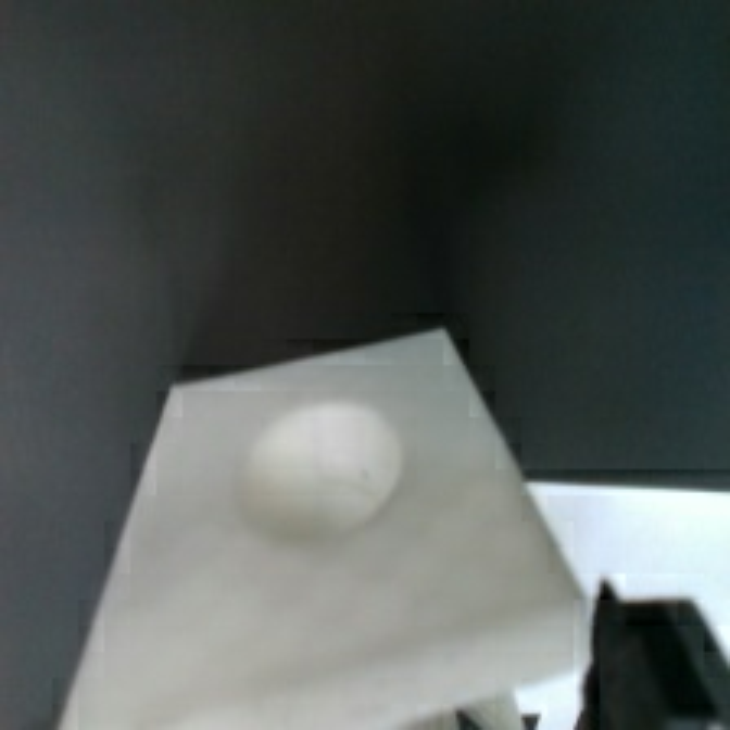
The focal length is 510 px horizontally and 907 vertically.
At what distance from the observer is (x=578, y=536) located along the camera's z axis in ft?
0.450

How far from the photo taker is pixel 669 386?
0.125 m

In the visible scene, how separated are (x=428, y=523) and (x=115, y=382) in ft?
0.221

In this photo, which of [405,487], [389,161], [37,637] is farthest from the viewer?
[37,637]

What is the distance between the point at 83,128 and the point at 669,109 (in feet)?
0.352

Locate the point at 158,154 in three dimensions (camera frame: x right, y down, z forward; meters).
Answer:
(-0.036, -0.020, 0.088)

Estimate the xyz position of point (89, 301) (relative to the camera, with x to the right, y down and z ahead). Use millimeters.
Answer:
(-51, -6, 95)

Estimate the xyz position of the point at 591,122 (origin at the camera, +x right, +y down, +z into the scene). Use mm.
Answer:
(43, -26, 100)

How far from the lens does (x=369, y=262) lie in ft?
0.332

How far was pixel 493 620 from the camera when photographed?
0.055 metres

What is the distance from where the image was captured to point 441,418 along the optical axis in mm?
84

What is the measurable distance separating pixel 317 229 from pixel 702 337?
0.092 meters

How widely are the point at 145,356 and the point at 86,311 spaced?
0.011 metres

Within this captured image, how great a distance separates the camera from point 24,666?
12.1cm

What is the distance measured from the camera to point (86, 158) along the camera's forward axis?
8.6 cm

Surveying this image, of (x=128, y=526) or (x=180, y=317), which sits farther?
(x=180, y=317)

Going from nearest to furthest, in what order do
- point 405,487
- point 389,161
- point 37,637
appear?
point 405,487, point 389,161, point 37,637

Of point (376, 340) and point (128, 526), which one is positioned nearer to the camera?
point (128, 526)

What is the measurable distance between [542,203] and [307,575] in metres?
0.067

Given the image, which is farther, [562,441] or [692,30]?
[562,441]

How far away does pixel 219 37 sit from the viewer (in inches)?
3.30

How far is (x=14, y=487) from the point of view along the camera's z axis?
10.5cm
